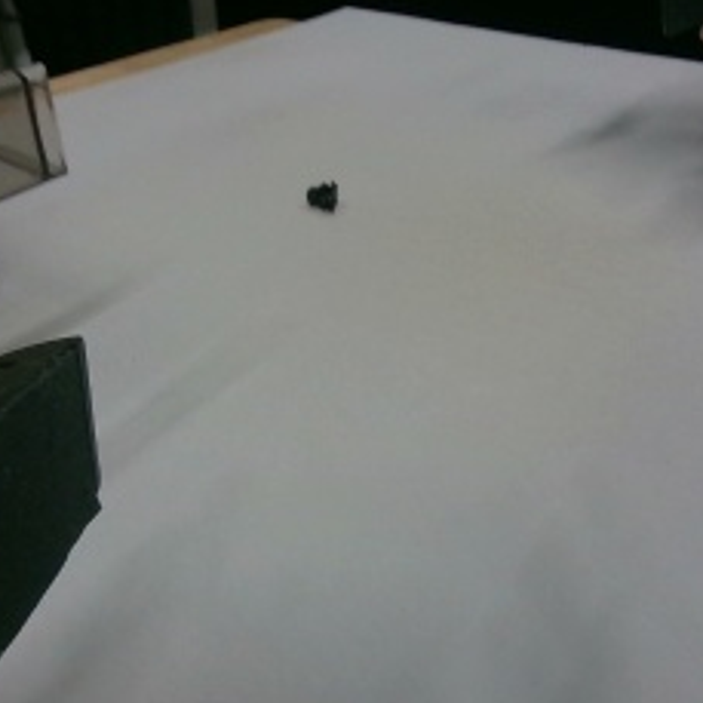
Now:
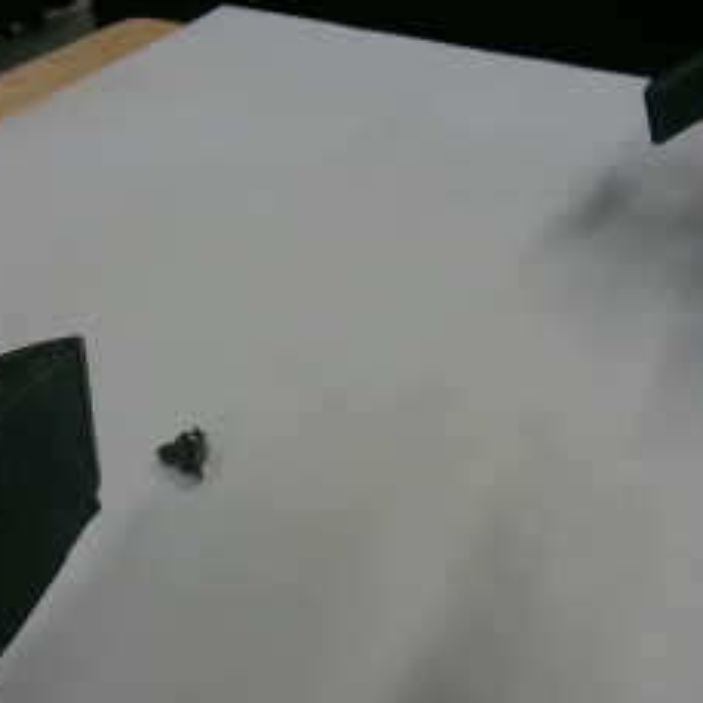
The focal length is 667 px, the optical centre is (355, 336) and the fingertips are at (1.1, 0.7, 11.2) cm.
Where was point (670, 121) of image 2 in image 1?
[680, 17]
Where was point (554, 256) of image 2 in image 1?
[578, 149]
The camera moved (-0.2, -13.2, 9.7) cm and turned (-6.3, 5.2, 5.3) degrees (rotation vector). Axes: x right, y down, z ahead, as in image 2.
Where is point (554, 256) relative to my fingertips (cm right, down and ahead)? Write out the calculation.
Match in image 1: (578, 149)
Lens distortion: small
With the camera's turn undone = (578, 149) rotated by (6.3, -5.2, -5.3) degrees = (498, 55)
Parallax in y = 55 - 256 = -201 px
Pixels from centre = 55 - 336 = -281 px
Depth = (focal length * move down - pixels from centre * move ahead) / parallax = (667 * (-13.2) - (-281) * 9.7) / (-201) = (-8804.4 - (-2725.7)) / (-201) = -6078.7 / (-201) = 30.2 cm
Right of the camera = (x - centre x) * depth / focal length = (554 - 355) * 30.2 / 667 = 9.0 cm
Down from the camera = (y - centre y) * depth / focal length = (256 - 336) * 30.2 / 667 = -3.6 cm
From the fingertips = (right, down, depth) - fingertips = (9.0, -3.6, 30.2) - (1.1, 0.7, 11.2) = (7.9, -4.3, 19.0) cm
Between the fingers? no
